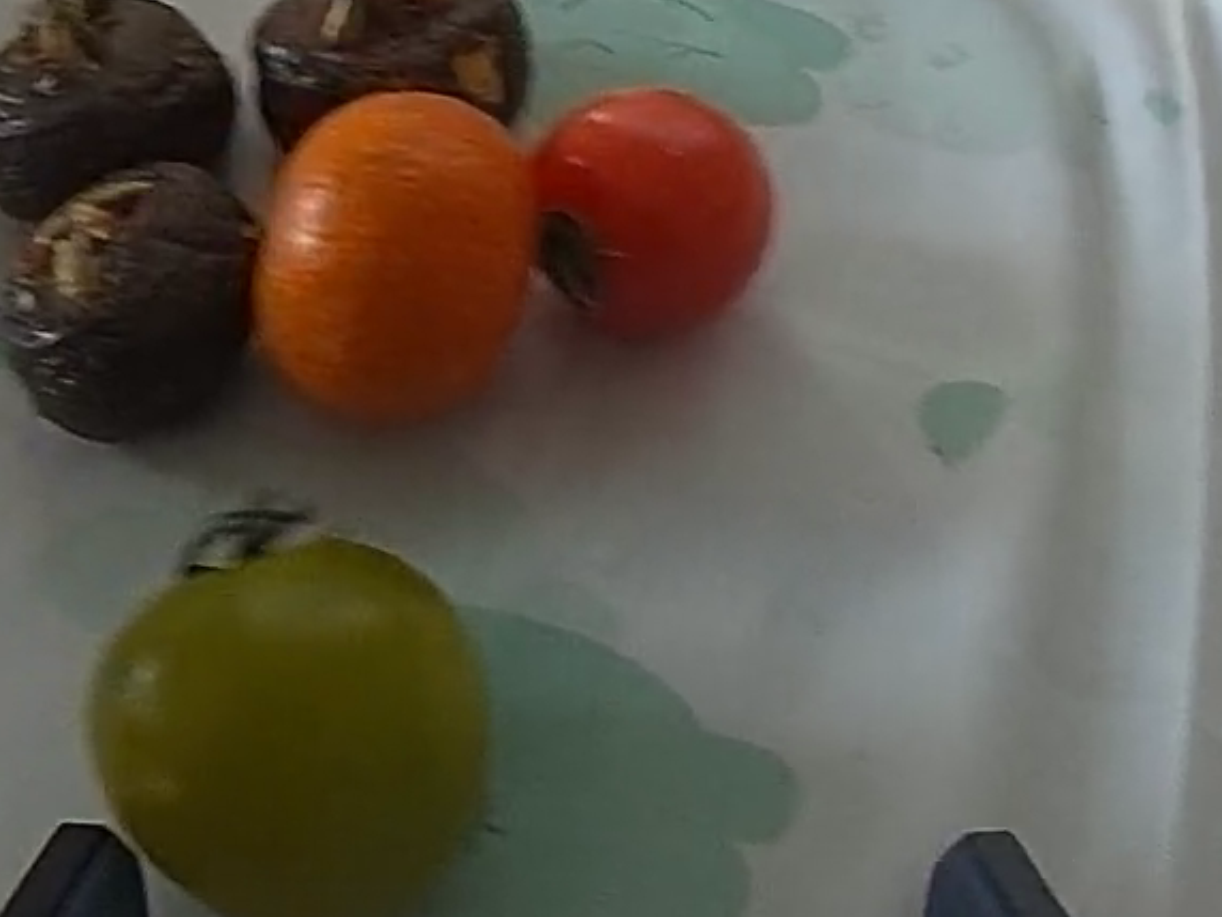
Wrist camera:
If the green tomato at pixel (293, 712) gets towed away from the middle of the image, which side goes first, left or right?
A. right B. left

B. left

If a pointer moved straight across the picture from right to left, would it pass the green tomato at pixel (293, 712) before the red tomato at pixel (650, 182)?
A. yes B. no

B. no

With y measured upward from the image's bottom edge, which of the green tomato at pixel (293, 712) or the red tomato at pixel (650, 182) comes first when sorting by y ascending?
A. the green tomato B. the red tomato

A. the green tomato

